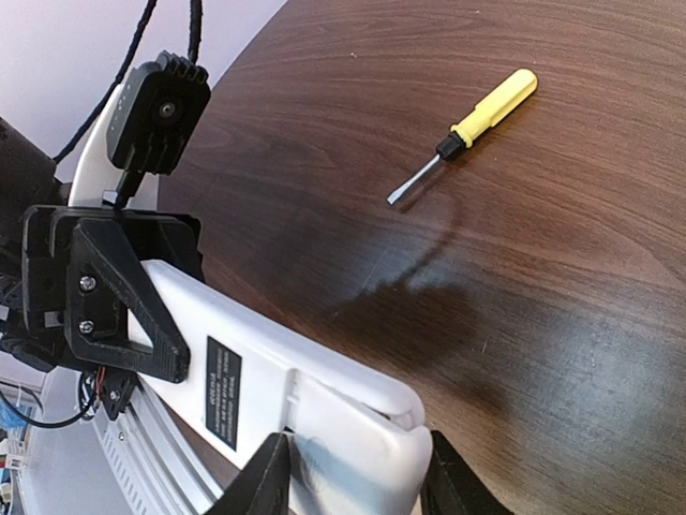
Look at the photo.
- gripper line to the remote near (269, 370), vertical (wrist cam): 2.3 cm up
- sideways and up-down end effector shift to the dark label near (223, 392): 4.0 cm left, then 0.8 cm up
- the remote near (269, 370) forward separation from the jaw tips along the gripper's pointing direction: 0.8 cm
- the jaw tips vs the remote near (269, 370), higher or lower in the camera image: lower
